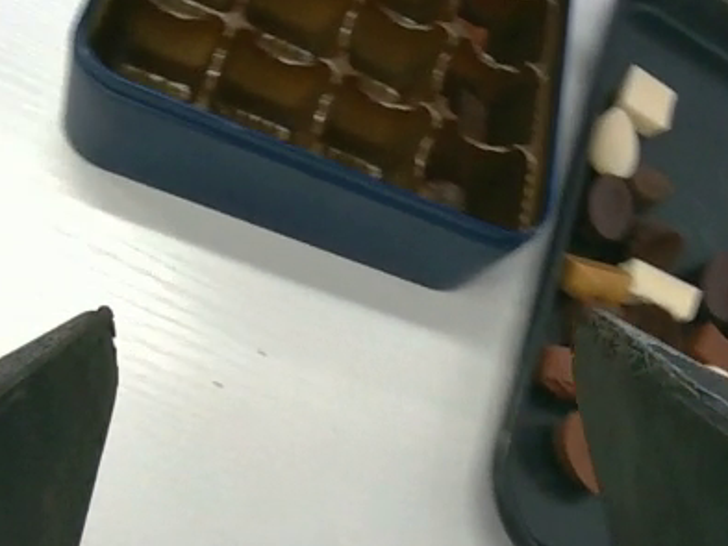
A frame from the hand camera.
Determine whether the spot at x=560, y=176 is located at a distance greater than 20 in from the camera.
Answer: no
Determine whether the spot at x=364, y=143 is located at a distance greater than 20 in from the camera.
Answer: no
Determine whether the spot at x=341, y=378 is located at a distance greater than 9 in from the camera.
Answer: yes
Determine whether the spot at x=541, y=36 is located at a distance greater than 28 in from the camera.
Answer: no
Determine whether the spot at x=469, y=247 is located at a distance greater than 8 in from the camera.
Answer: yes
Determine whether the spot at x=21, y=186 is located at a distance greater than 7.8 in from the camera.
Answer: yes
